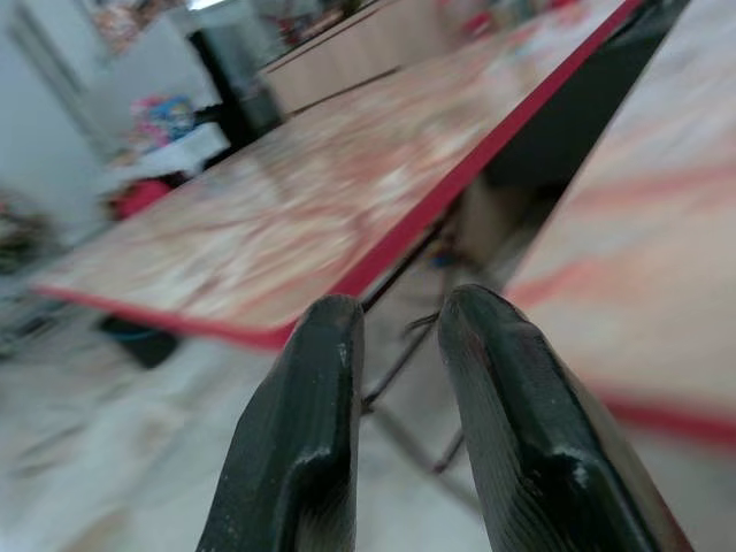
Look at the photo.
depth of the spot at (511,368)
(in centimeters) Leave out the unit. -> 6.7
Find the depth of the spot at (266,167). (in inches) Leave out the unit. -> 29.4
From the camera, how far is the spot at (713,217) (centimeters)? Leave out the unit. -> 17.7
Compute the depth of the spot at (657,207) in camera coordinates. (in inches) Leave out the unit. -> 7.8
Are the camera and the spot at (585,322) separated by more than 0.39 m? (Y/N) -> N
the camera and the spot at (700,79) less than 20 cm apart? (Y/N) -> N
